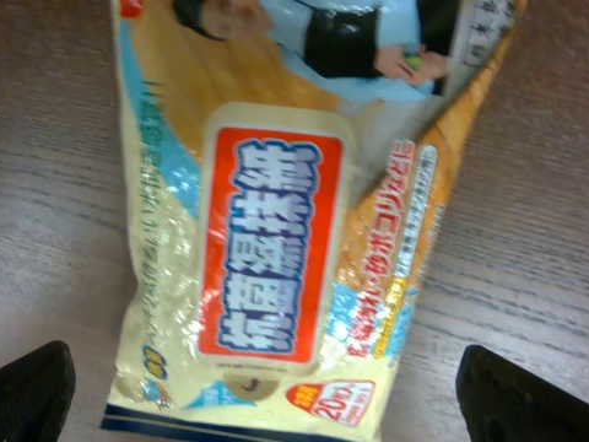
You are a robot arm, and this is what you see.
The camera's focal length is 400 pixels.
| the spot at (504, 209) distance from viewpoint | 15.9 centimetres |
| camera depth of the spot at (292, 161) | 12.3 centimetres |
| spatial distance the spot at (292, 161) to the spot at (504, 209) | 9.0 centimetres |
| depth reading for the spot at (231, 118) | 11.8 centimetres |
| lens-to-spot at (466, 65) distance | 11.8 centimetres |
